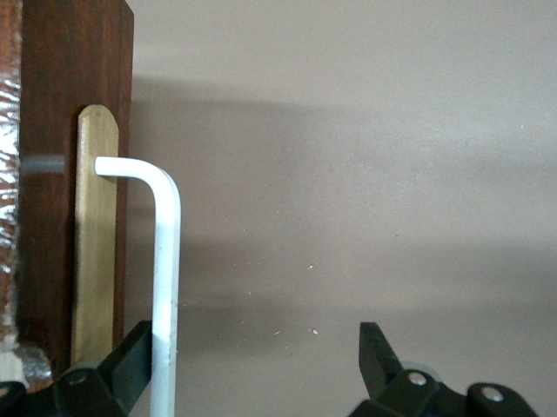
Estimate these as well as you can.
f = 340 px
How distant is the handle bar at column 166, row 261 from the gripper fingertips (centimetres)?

The separation between the fingertips and the handle bar at column 166, row 261 measures 6.4 cm.

